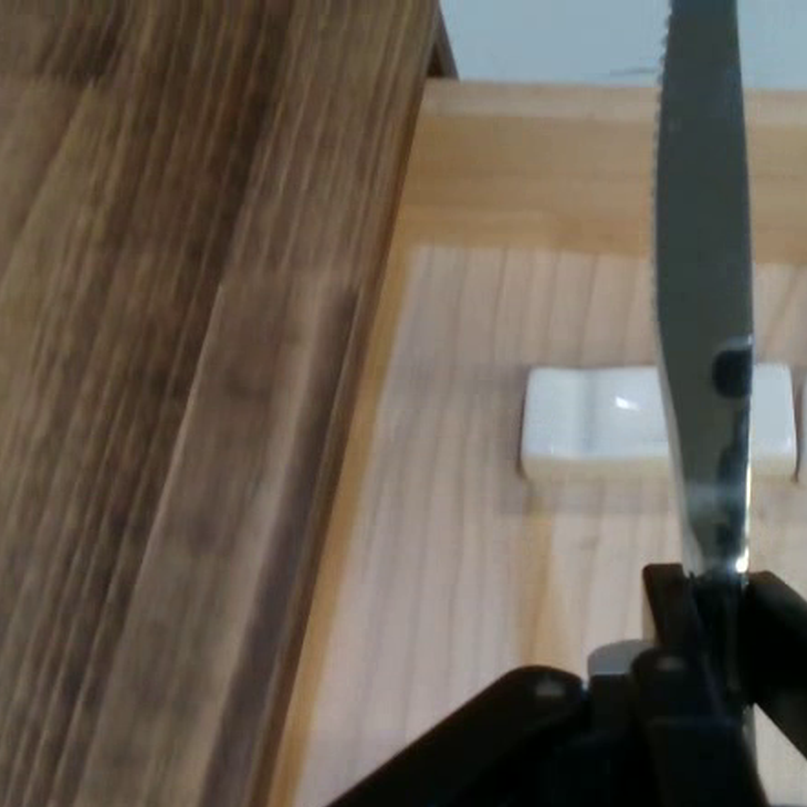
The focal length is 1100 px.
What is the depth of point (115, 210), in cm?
38.1
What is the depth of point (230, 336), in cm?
35.6
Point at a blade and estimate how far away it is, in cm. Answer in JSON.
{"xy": [718, 530], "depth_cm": 16.7}
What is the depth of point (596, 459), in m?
0.42
